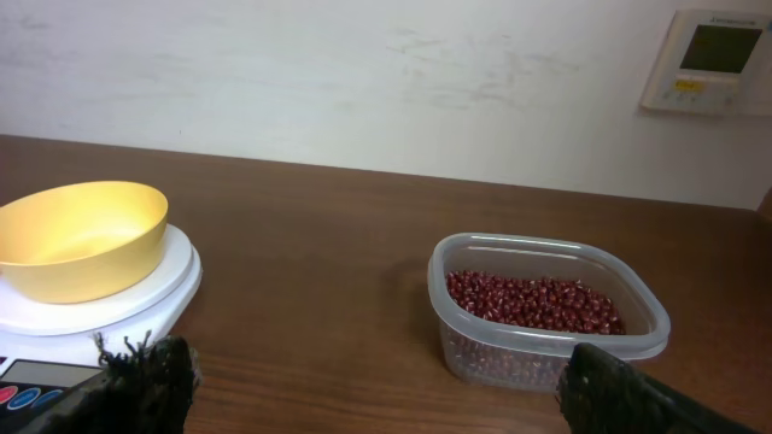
The along-axis distance from the fingertips to the white scale at (x=46, y=330) works out to 0.134 m.
The along-axis distance from the fingertips to the pale-yellow bowl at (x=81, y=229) works out to 0.227 m.
Compared with the fingertips, the pale-yellow bowl sits off to the side by 0.262 m left.
The lateral shift required before the jaws line up with the white scale at (x=46, y=330) is 0.229 m left.
